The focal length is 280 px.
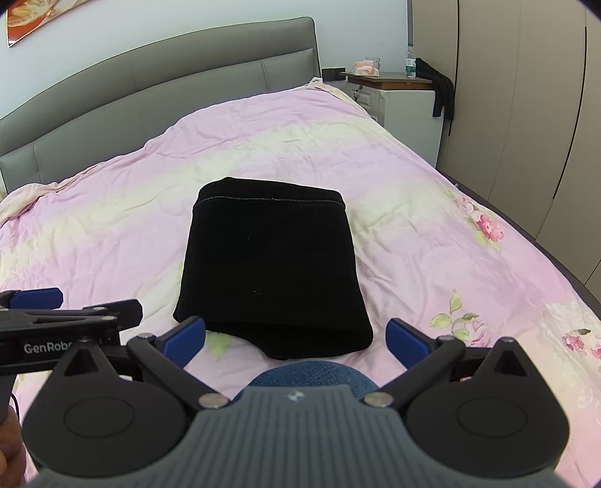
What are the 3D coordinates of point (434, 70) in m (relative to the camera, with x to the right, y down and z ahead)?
(0.994, -1.394, 1.640)

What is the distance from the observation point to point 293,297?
0.378m

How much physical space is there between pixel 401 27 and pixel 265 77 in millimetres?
1260

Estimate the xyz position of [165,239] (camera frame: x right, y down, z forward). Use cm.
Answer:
(-31.5, -2.8, 57.5)

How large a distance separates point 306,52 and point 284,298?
152.3 centimetres

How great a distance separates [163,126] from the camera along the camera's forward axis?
3.892 feet

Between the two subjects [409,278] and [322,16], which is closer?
[409,278]

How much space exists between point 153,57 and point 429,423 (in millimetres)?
1647

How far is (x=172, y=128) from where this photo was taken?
1.051m

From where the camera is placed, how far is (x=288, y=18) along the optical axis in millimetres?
1238

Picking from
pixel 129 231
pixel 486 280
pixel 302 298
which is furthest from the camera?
pixel 129 231

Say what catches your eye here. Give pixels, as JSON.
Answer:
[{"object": "pants", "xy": [270, 263]}]

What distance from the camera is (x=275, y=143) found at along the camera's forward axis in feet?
2.828

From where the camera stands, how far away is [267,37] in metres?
1.182

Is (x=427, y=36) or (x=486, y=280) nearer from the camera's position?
(x=486, y=280)

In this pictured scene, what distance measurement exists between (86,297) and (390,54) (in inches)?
89.15

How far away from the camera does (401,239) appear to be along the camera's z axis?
1.777ft

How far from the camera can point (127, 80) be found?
102.3 centimetres
